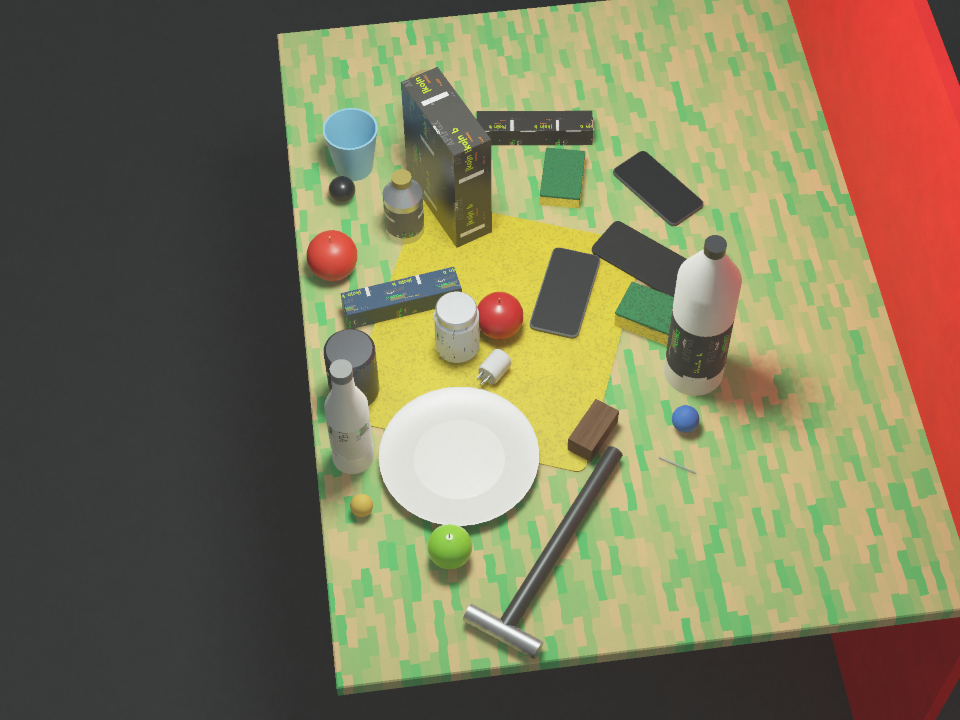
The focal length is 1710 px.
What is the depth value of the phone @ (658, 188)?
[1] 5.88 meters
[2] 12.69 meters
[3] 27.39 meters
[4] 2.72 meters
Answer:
4
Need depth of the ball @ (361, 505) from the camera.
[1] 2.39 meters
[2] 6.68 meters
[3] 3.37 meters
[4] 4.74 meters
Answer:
1
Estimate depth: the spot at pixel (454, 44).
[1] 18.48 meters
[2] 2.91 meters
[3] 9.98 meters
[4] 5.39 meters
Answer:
2
